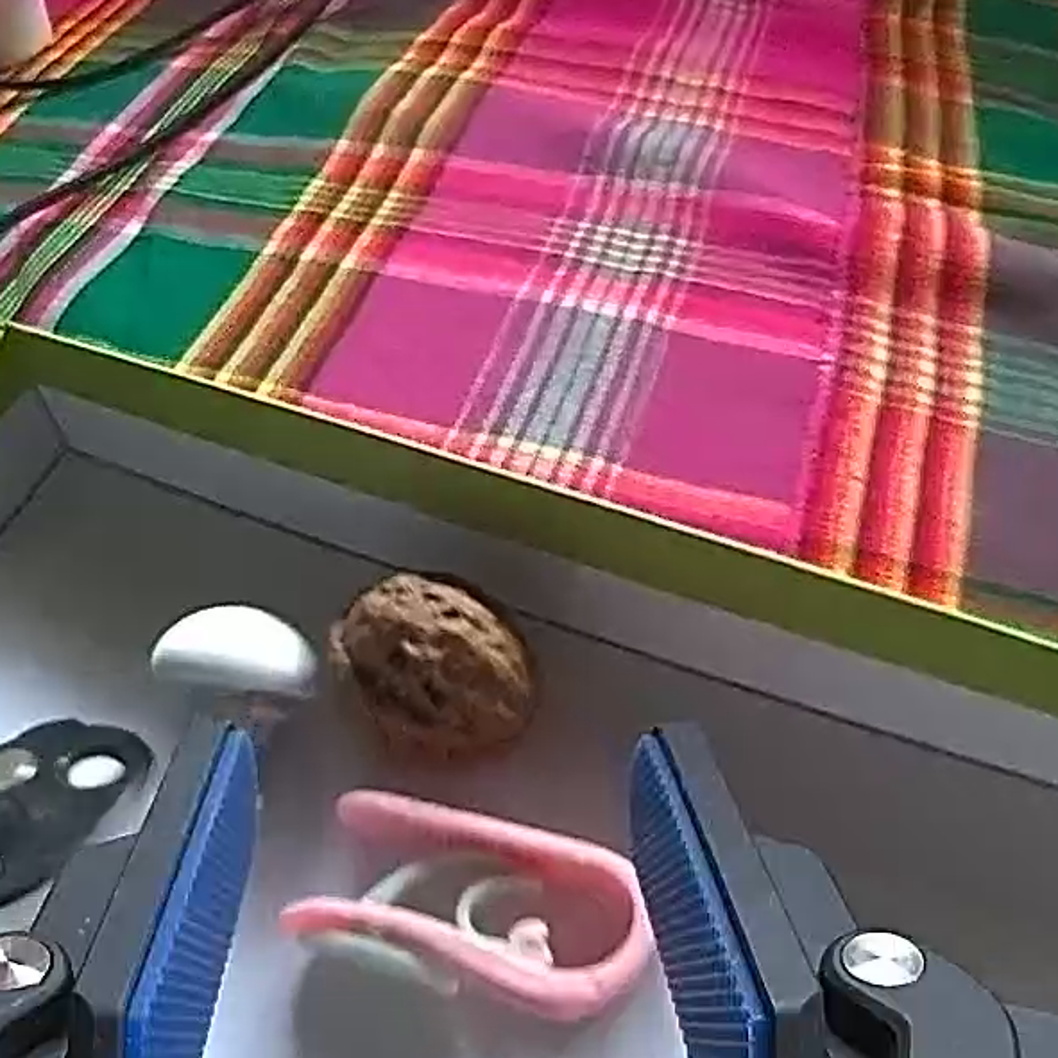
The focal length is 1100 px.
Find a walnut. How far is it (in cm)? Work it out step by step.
Pixel: (444, 682)
Endpoints: (383, 578), (490, 752)
Size in the image = √((490 - 383)² + (752 - 578)²) = 204 px
Physical size ≈ 2.8 cm
Distance = focal length · physical size / size in the image = 1100 · 2.8 / 204 = 15.1 cm
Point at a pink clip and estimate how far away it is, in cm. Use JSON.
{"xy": [575, 949], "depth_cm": 13.3}
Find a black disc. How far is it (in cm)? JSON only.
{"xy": [8, 811], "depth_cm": 14.3}
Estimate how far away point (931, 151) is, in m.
0.253
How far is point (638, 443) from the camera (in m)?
0.202
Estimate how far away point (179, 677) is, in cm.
15.9
